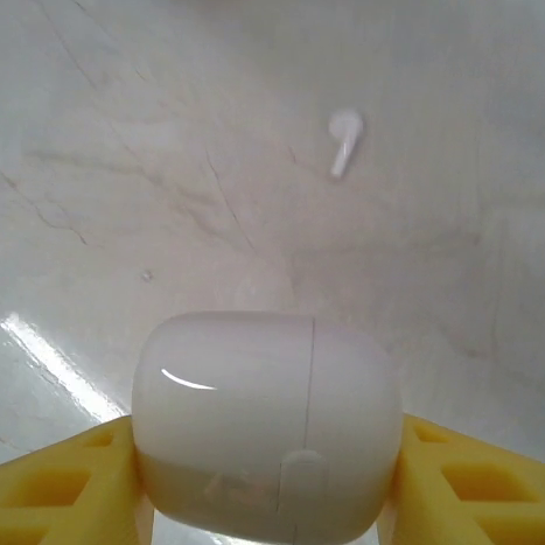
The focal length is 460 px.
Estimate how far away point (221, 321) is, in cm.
8.1
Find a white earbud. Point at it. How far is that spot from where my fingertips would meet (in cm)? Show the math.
Where the fingertips would meet: pixel (263, 441), depth ≈ 9.3 cm
White earbud: pixel (346, 126), depth ≈ 22.9 cm
Forward = object depth − fingertip depth = 22.9 − 9.3 = 13.6 cm
Right of the fingertips ≈ 4.4 cm
Down from the fingertips ≈ -10.6 cm
Straight-line distance = √(forward² + right² + down²) = √(13.6² + 4.4² + (-10.6)²) = 17.8 cm
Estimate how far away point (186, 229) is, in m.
0.23
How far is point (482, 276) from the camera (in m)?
0.22
